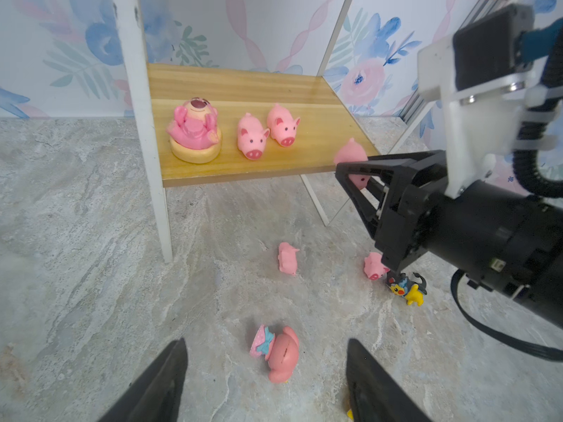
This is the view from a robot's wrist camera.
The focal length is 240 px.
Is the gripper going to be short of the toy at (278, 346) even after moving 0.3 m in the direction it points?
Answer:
No.
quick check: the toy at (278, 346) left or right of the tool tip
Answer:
Pretty sure it's right.
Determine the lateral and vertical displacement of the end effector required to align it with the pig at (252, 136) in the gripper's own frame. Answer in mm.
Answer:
Aligning the claw with the pig at (252, 136) in the gripper's frame takes 13 mm to the left and 45 mm up.
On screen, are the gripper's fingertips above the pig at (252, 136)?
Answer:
No.
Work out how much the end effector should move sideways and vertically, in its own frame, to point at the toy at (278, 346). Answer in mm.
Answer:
Go 16 mm to the right and 173 mm down.
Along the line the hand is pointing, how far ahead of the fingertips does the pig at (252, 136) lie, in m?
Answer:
Estimated 0.190 m.
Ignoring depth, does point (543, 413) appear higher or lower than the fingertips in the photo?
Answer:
In the photo, point (543, 413) appears lower than the fingertips.
